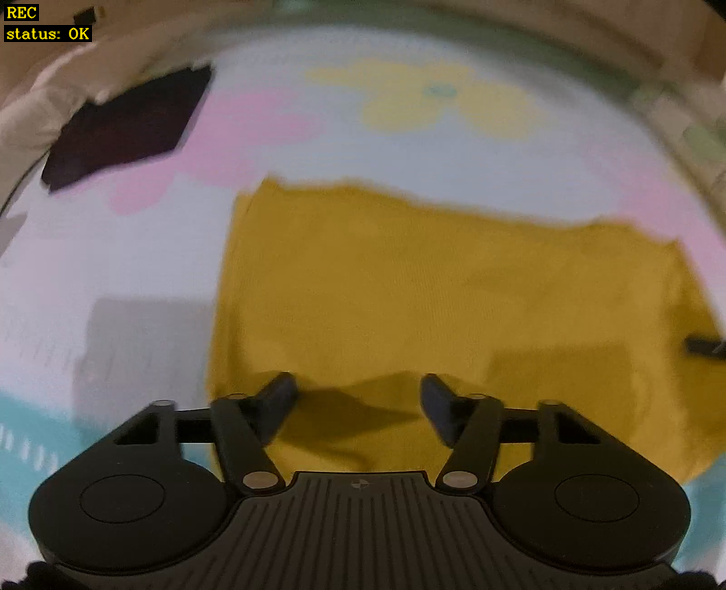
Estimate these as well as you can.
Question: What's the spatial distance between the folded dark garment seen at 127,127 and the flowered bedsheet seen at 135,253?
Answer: 213 millimetres

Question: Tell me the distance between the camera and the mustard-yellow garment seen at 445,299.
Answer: 198 millimetres

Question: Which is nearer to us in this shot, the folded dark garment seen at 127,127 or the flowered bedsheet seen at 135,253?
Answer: the flowered bedsheet

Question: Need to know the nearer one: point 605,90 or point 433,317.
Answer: point 433,317

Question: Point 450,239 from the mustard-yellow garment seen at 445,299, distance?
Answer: 51 millimetres

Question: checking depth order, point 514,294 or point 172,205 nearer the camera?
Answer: point 514,294

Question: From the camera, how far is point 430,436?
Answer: 152 millimetres

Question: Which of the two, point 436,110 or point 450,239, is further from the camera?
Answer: point 436,110

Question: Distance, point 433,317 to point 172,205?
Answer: 220 millimetres

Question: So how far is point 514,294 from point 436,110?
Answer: 268 millimetres

